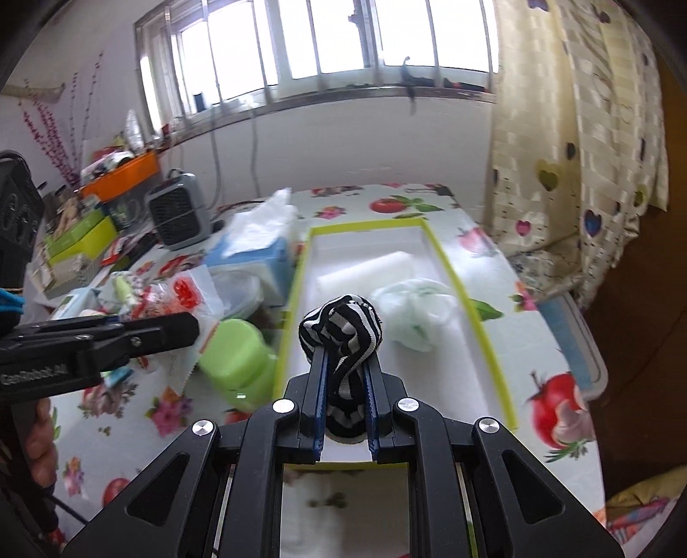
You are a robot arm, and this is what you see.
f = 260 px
(1) How far from the surface at x=125, y=210 is the crumpled white cloth at x=414, y=309? Answer in centimetres. No need to be exact.
Solution: 86 centimeters.
(2) In the actual world, the green lid at x=234, y=356 is how far from the white roll at x=365, y=270? Answer in centimetres. No need to be exact.
Solution: 15 centimeters.
(3) Looking at this photo, what's the depth of the black-and-white striped sock at x=341, y=330? Answer in centimetres. No need to be exact.
Solution: 11 centimeters.
(4) Please tell me the depth of the surface at x=247, y=291 as seen from the camera. Answer in centimetres. No need to be exact.
Solution: 21 centimeters.
(5) Where along the depth axis is the crumpled white cloth at x=414, y=309, counting from the camera? Answer in centimetres. No need to be exact.
Solution: 19 centimeters.
